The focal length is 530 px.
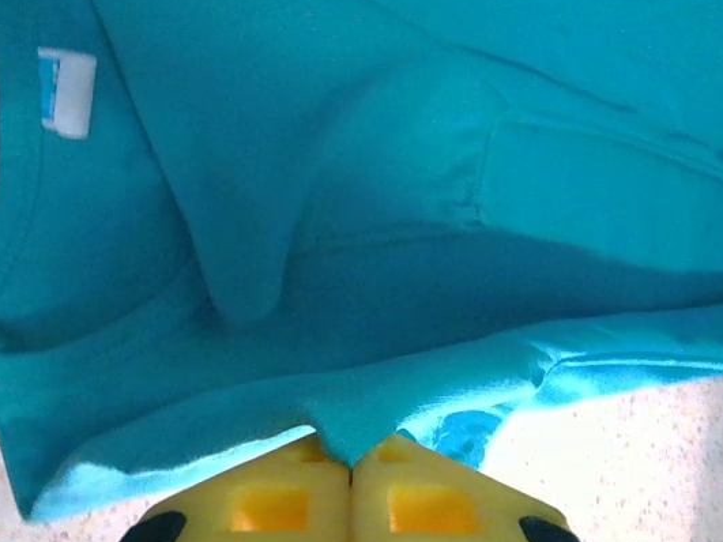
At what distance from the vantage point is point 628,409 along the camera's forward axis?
33.5 centimetres

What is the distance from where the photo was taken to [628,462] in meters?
0.35

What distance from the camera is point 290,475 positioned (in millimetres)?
72

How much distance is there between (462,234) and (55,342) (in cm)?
17.3

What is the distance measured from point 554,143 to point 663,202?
0.294 ft

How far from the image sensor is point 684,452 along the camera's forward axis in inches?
14.70

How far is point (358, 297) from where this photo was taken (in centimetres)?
23.0

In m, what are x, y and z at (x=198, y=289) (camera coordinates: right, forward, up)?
(-0.063, 0.201, -0.007)

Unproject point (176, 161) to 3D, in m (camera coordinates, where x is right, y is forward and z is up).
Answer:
(-0.066, 0.186, 0.039)

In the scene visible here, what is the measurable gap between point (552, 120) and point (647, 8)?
76mm

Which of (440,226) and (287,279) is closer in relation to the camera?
(287,279)

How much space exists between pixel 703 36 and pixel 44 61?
1.011ft

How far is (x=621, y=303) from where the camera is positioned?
0.991ft

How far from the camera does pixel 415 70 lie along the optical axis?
213 millimetres

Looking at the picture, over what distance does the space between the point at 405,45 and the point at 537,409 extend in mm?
206

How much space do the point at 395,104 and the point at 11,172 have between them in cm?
14.0

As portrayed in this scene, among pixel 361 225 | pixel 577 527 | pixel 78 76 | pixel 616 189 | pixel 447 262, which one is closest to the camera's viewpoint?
pixel 78 76

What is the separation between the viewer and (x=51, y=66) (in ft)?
0.53

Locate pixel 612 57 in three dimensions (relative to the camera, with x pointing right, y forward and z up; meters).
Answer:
(0.121, 0.258, 0.103)

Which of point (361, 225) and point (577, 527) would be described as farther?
point (577, 527)

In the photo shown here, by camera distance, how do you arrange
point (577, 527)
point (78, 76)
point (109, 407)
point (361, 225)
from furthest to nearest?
1. point (577, 527)
2. point (361, 225)
3. point (109, 407)
4. point (78, 76)

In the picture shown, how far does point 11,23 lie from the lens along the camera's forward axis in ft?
0.51

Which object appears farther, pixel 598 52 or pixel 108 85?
pixel 598 52
